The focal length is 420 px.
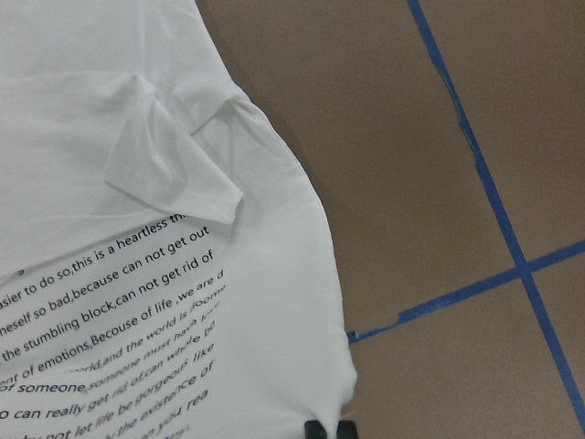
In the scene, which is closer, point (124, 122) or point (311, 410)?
point (311, 410)

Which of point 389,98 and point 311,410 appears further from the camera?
point 389,98

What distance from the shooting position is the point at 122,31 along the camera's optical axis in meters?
0.391

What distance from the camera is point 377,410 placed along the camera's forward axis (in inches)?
14.66

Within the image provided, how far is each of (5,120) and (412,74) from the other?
1.231 feet

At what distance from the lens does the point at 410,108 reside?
386mm

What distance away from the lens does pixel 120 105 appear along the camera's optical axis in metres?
0.374

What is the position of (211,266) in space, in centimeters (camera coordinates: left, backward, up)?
(7.0, -36.3, -4.2)

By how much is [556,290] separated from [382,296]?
15.1 cm

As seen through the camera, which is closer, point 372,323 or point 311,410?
point 311,410

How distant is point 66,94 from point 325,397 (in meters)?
0.353

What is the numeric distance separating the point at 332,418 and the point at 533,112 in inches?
13.64

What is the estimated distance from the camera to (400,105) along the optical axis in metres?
0.387

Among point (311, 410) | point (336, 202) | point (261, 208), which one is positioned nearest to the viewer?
point (311, 410)

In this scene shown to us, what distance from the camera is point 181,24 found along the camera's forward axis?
0.387 m

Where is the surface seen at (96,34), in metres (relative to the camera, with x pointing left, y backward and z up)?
(0.183, -0.392, 0.171)

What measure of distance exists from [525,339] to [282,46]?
0.341 meters

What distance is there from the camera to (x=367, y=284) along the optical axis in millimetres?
379

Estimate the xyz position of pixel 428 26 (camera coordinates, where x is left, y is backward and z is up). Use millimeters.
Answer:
(-124, -390, 177)

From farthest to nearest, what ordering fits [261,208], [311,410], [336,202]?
[336,202] > [261,208] > [311,410]

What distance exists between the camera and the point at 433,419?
36.8 centimetres

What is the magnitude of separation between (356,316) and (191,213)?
0.171m

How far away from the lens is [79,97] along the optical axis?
37.8 centimetres
